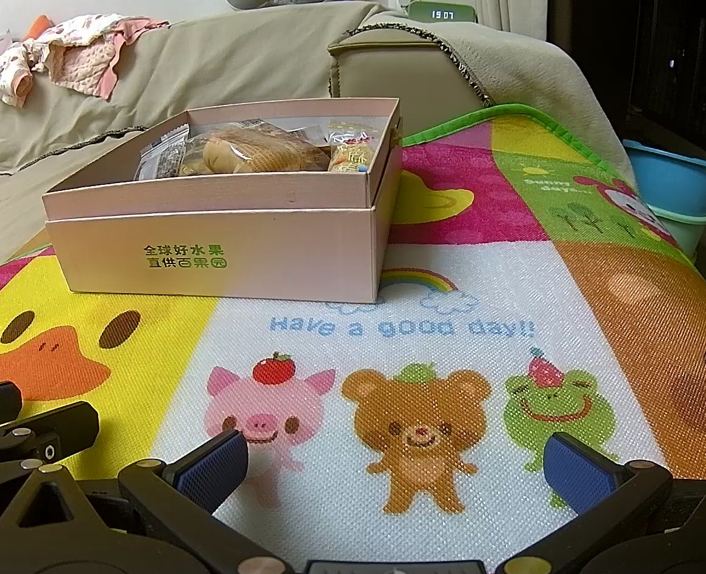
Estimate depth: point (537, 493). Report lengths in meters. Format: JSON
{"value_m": 0.128}

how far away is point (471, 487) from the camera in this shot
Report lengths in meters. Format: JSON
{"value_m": 0.133}

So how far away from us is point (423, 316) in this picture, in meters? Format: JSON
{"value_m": 0.212}

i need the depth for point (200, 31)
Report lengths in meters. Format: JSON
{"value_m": 0.925}

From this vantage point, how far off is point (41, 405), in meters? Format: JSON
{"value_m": 0.173}

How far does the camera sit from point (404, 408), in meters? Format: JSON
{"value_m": 0.165}

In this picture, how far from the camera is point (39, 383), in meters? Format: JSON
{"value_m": 0.185}

